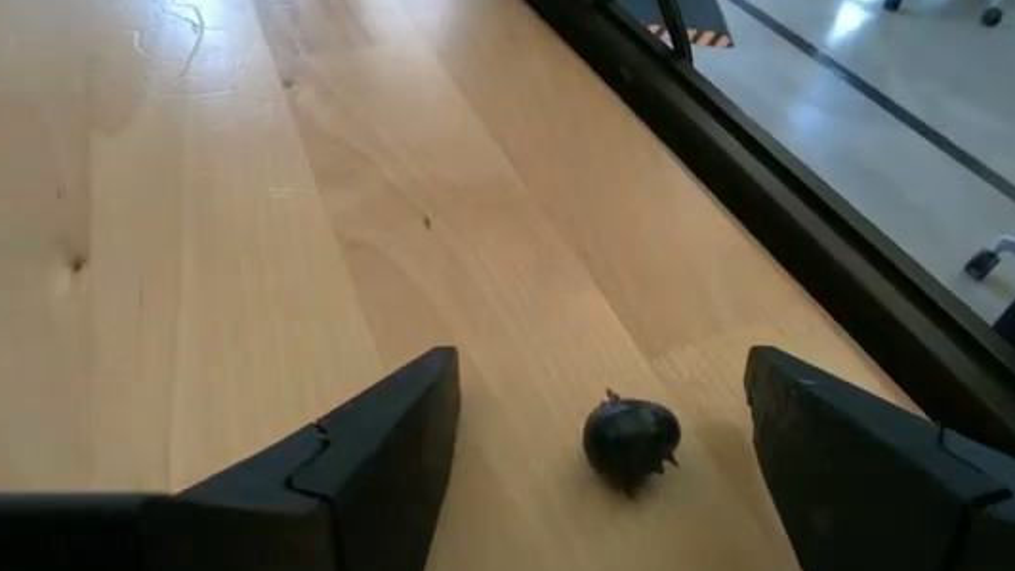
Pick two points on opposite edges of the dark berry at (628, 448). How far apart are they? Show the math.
Physical size ≈ 1.6 cm
Edge pixels: (610, 485), (652, 401)
Size in the image = sqrt((652 - 610)^2 + (485 - 401)^2) = 94 px
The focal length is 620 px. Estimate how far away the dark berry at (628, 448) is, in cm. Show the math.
Distance from the camera = focal length * physical size / size in the image = 620 * 1.6 / 94 = 10.6 cm
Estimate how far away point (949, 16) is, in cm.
227.0
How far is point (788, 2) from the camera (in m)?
2.20
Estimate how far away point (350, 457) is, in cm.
6.8
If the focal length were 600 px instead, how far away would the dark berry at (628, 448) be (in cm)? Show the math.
Distance from the camera = focal length * physical size / size in the image = 600 * 1.6 / 94 = 10.2 cm
